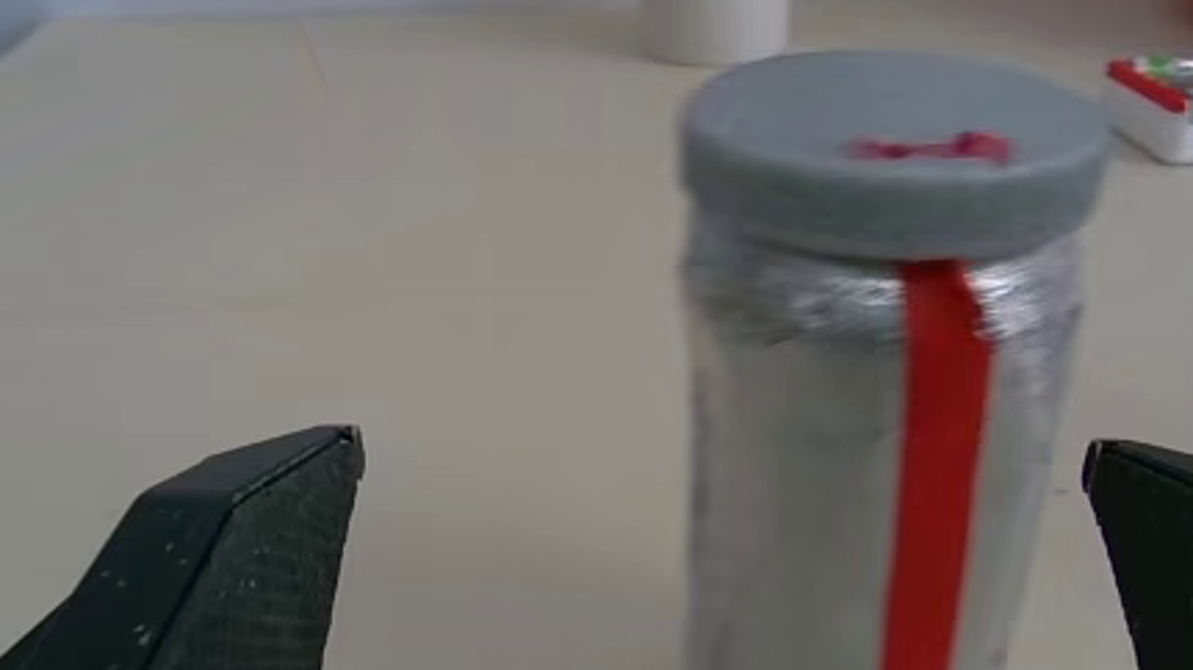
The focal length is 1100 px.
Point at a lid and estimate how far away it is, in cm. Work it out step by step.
Pixel: (884, 156)
Edges: (685, 156), (1105, 156)
Size in pixels = 1105 − 685 = 420 px
Physical size ≈ 4.7 cm
Depth = focal length × physical size ÷ size in pixels = 1100 × 4.7 ÷ 420 = 12.3 cm
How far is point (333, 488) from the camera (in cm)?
9.6
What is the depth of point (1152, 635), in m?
0.09
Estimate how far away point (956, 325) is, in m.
0.12
